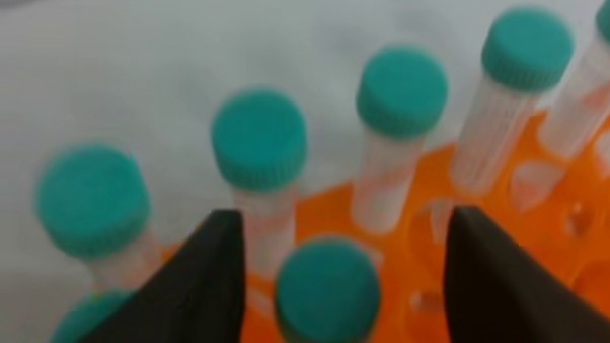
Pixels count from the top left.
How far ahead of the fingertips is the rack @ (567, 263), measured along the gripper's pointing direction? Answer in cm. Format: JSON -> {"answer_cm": 8.6}
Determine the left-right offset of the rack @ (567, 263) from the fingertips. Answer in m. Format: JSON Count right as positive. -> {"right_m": 0.086}
